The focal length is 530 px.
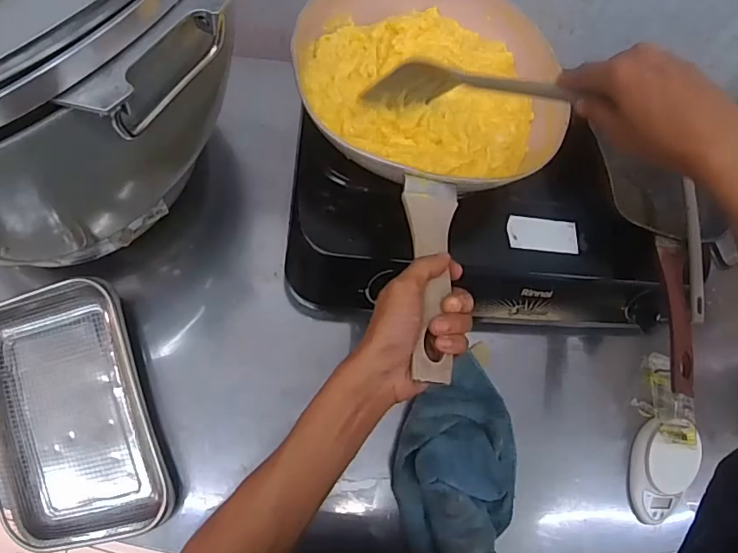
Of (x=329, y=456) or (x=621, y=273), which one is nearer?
(x=329, y=456)

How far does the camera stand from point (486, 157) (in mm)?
538

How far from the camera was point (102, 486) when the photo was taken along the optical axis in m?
0.53

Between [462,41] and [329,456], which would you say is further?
[462,41]

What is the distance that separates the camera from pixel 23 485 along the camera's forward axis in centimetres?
49.5

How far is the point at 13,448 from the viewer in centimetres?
50.8

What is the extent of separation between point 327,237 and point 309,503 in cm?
31.0

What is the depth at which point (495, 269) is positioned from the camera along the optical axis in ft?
1.99

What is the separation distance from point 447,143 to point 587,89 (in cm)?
21.3

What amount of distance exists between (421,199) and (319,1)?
0.26m

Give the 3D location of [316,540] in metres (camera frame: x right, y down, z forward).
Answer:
(-0.051, 0.297, 0.540)

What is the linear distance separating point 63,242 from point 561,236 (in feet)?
1.92

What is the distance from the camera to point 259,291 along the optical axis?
111.8cm

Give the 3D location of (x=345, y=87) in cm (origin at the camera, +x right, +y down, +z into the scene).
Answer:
(-2.3, -20.8, 55.8)

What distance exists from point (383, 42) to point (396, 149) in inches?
6.09

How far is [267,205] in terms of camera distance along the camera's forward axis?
1.01 meters

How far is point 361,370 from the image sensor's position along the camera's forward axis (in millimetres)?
376

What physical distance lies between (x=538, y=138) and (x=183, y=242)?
51.9 cm

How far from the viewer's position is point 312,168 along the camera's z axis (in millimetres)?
592

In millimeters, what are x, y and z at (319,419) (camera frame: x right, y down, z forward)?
(-34, 104, 375)
